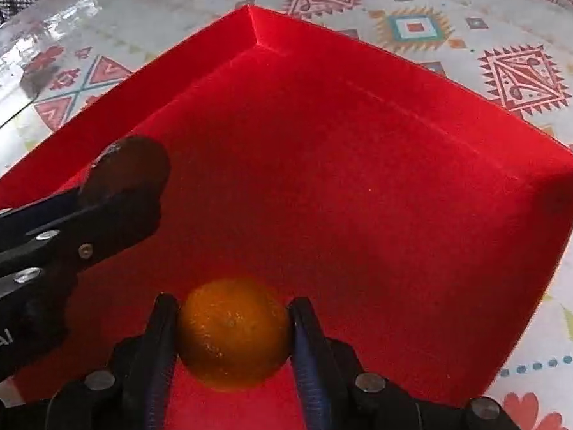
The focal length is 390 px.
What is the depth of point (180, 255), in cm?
17.9
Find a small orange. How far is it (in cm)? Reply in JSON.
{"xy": [233, 339], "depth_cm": 10.0}
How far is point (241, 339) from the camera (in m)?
0.10
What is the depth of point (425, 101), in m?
0.18
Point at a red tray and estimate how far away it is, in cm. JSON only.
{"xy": [332, 172], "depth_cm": 18.6}
